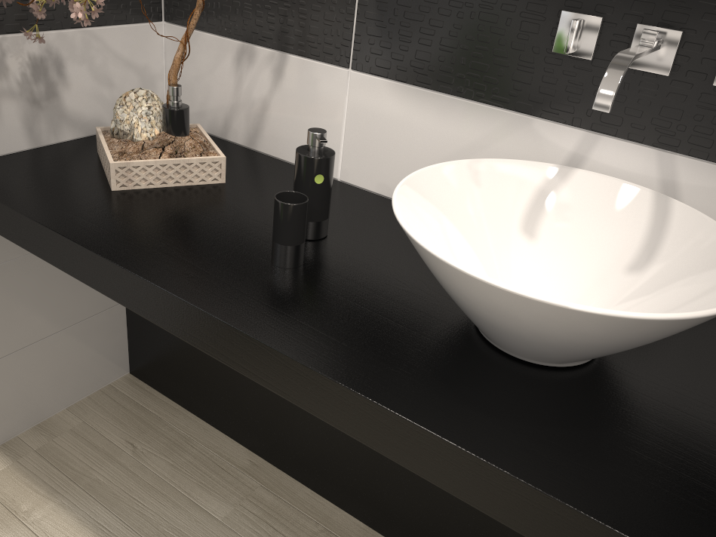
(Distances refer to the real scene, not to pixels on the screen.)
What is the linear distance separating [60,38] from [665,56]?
136 cm

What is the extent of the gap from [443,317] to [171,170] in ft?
2.46

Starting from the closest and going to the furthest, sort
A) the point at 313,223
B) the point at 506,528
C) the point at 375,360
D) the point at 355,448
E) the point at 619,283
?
the point at 375,360 → the point at 619,283 → the point at 313,223 → the point at 506,528 → the point at 355,448

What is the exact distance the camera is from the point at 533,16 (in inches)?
50.6

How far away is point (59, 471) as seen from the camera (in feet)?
6.11

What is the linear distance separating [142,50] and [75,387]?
104 centimetres

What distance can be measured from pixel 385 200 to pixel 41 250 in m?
0.77

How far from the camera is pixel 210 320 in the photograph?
43.7 inches

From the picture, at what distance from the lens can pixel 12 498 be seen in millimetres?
1765

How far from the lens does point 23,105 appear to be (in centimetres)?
160

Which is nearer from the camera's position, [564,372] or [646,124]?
[564,372]

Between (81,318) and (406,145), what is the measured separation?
3.69 ft

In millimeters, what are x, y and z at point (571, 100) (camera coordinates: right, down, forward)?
(417, -328, 1301)

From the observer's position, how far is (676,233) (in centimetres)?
116

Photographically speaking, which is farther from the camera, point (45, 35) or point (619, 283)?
point (45, 35)

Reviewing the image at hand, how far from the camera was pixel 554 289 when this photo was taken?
4.07ft

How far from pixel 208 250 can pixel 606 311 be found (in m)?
0.76

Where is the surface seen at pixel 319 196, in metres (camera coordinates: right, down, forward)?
(-0.08, -0.14, 1.34)

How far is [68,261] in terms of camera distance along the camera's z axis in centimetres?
131

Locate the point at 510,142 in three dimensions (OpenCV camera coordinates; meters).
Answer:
(0.32, -0.26, 1.40)

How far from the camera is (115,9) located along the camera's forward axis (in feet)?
5.62

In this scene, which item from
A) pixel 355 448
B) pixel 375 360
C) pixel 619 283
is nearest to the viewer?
pixel 375 360

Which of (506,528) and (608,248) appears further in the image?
(506,528)
